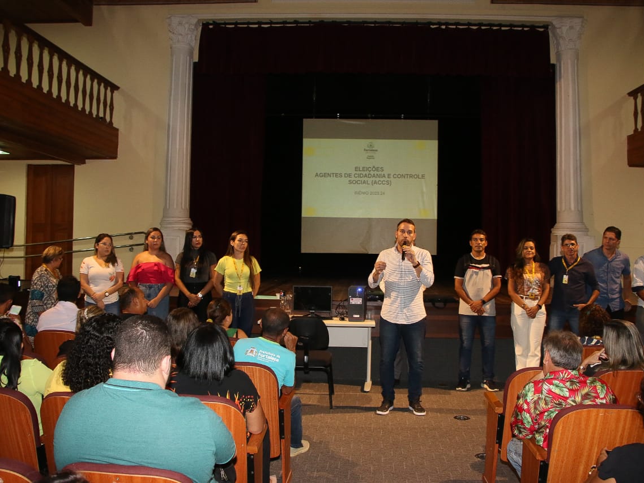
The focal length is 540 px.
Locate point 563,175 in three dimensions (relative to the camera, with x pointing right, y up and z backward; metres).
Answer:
(3.44, 0.94, -7.59)

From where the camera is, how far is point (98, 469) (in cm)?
123

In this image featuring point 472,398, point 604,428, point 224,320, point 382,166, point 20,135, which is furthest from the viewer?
point 382,166

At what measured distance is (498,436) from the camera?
264cm

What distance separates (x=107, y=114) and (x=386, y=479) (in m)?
6.88

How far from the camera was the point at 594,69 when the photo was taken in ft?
25.0

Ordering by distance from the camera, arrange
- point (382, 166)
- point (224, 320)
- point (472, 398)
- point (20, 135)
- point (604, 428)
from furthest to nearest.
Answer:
point (382, 166)
point (20, 135)
point (472, 398)
point (224, 320)
point (604, 428)

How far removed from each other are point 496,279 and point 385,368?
1.46 meters

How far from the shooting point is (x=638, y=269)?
5.05m

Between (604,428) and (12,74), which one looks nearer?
(604,428)

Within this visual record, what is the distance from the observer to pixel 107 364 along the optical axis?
207 centimetres

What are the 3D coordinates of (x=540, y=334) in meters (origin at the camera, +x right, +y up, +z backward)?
(1.91, -0.81, -4.66)

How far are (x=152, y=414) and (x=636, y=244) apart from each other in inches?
310

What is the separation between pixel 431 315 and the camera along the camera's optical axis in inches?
241

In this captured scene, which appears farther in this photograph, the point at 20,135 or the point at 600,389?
the point at 20,135

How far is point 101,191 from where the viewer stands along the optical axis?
27.0 ft

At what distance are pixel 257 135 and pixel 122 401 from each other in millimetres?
7189

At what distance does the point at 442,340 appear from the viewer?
19.7ft

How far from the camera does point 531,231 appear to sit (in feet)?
26.0

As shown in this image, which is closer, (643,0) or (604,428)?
(604,428)

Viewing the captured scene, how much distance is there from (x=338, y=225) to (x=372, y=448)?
506cm

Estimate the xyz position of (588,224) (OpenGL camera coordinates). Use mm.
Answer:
(3824, 244, -7629)

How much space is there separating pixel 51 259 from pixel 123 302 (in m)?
1.55
